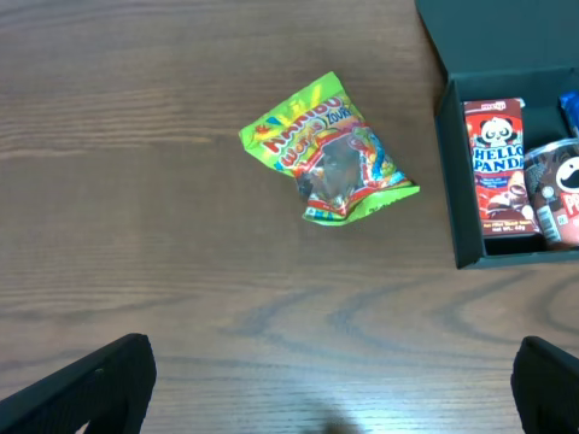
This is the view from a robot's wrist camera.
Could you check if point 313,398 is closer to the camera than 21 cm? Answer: no
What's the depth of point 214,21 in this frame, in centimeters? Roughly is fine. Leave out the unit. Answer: 53
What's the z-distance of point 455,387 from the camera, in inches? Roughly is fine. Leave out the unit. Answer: 15
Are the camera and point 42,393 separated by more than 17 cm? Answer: no
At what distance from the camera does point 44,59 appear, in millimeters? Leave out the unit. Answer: 553
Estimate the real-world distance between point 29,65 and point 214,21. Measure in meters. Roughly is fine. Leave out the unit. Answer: 0.25
